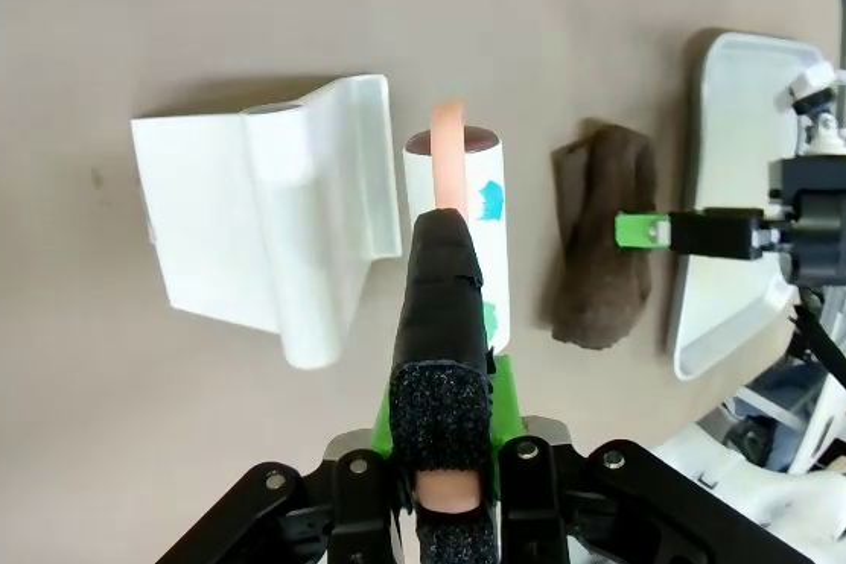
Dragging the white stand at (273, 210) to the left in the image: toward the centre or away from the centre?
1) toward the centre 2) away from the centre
2

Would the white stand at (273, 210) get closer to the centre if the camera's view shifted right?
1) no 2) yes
1

